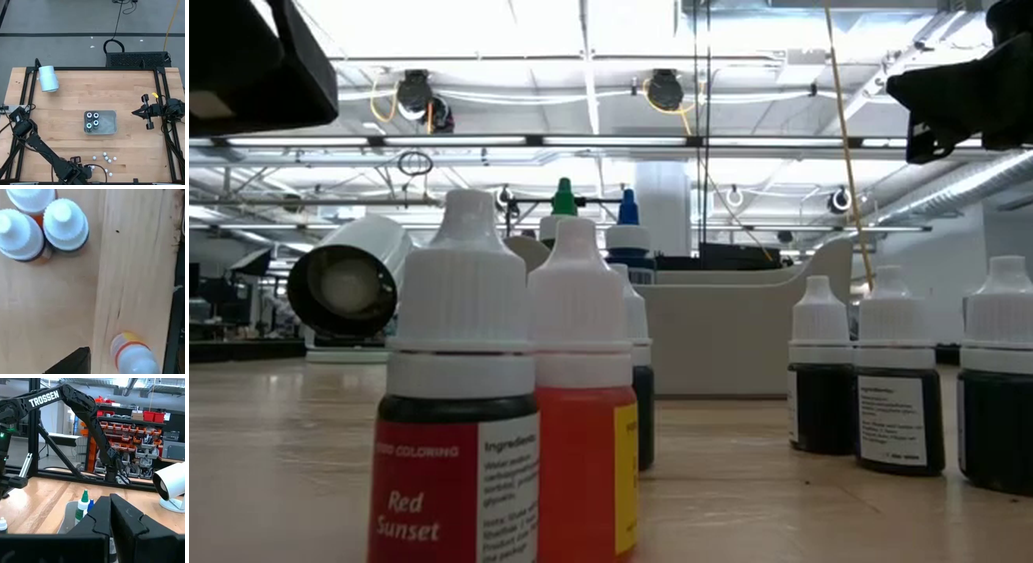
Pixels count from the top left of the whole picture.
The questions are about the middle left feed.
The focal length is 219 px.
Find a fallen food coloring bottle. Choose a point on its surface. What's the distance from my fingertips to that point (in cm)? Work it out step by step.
Where the fingertips would meet: at (132, 350), depth ≈ 11.0 cm
Fallen food coloring bottle: at (133, 362), depth ≈ 9.2 cm
Forward = object depth − fingertip depth = 9.2 − 11.0 = -1.8 cm
Right of the fingertips ≈ -0.1 cm
Down from the fingertips ≈ 0.2 cm
Total distance = √(forward² + right² + down²) = √((-1.8)² + (-0.1)² + 0.2²) = 1.8 cm
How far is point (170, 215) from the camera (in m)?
0.123
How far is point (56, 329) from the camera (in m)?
0.122
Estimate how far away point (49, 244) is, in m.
0.097
